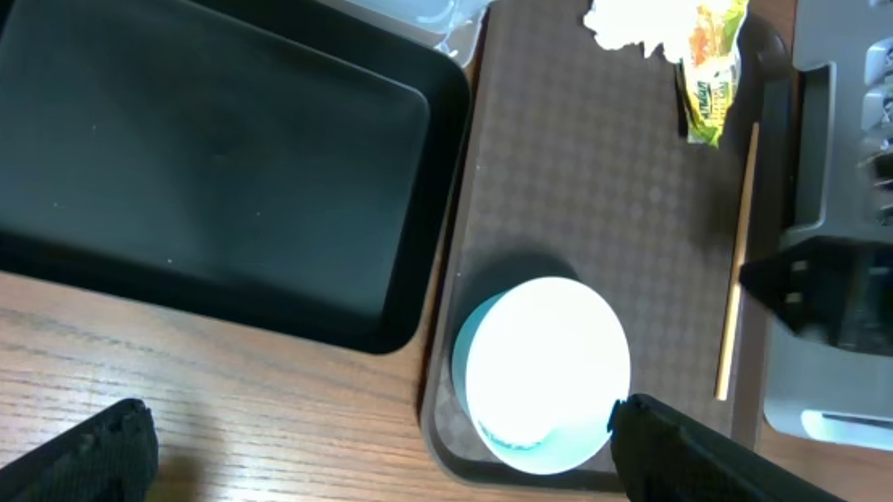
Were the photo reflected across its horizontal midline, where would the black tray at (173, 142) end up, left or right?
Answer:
Left.
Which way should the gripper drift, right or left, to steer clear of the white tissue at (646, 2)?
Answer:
Left.
